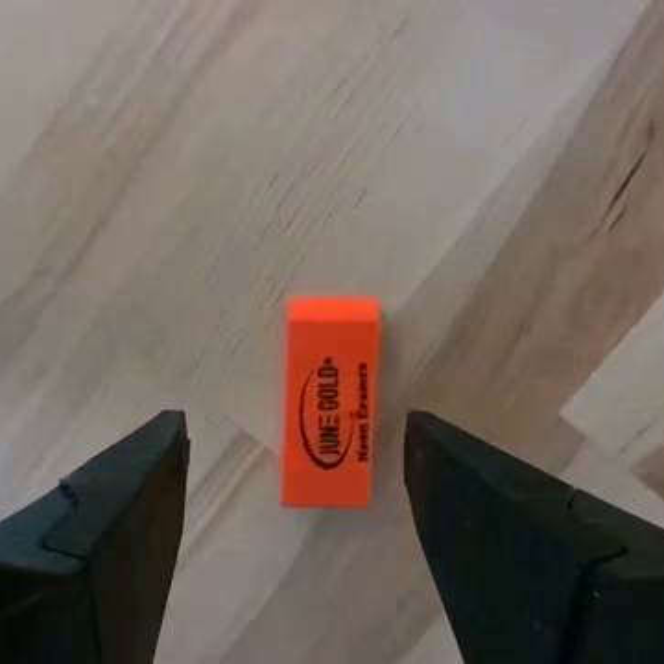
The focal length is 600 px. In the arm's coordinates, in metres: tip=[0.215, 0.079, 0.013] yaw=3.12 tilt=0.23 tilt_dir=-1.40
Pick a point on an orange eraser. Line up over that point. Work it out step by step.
Orange eraser: at (332, 428)
Where the gripper would land: (305, 418)
Offset right in the image ≈ 0.005 m
Offset up in the image ≈ -0.002 m
Image right, in the arm's axes = (cos(yaw), sin(yaw)) = (cos(3.12), sin(3.12)) = (-1.000, 0.022)
Image up, in the arm's axes = (-sin(yaw), cos(yaw)) = (-0.022, -1.000)
Move = offset right · image right + offset up · image up = 0.005 · (-1.000, 0.022) + (-0.002) · (-0.022, -1.000) = (-0.005, 0.002) m
New position = tip + move = (0.215, 0.079) + (-0.005, 0.002) = (0.210, 0.081) m
Distance to move = √((-0.005)² + 0.002²) = 0.005 m
Lined up already (within 0.02 m)? 0.005 < 0.02, so yes
